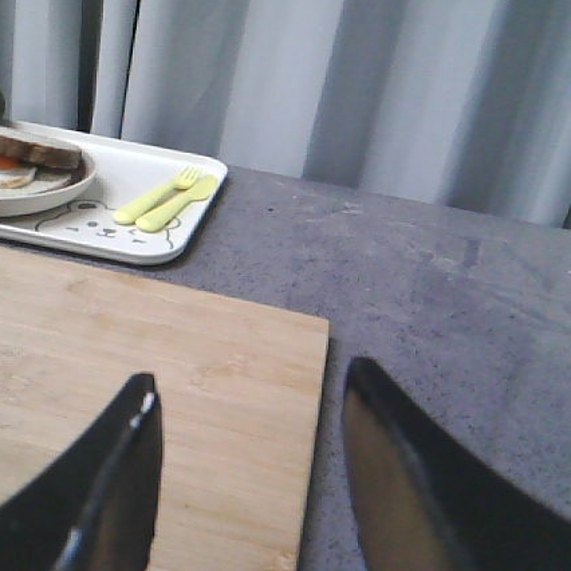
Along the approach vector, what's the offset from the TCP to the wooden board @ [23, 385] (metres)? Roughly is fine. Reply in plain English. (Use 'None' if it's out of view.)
The approach-axis offset between the TCP and the wooden board @ [23, 385] is 0.20m.
